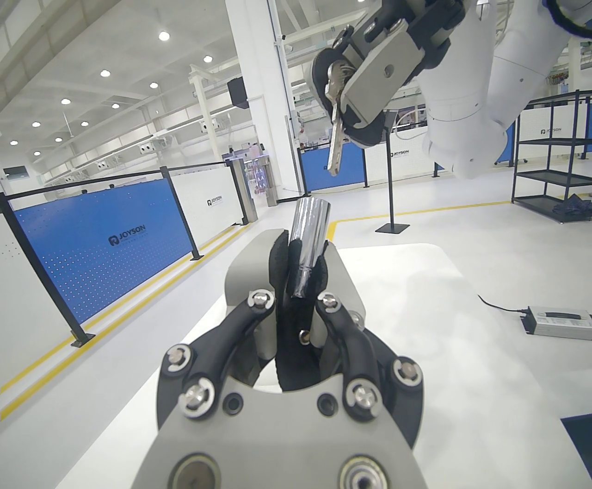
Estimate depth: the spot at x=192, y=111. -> 5.55 m
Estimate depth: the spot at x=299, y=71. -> 5.37 m
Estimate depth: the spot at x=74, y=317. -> 1.58 m
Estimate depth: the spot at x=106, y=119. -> 5.26 m
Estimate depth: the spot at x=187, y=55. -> 4.78 m
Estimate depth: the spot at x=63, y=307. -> 1.53 m
